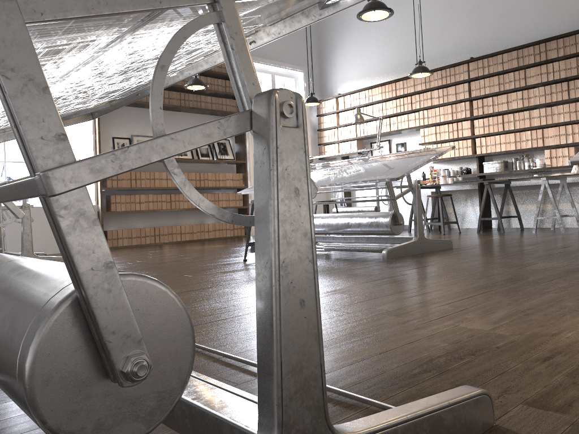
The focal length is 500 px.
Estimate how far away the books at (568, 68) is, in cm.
625.7
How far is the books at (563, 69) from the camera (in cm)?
630.3
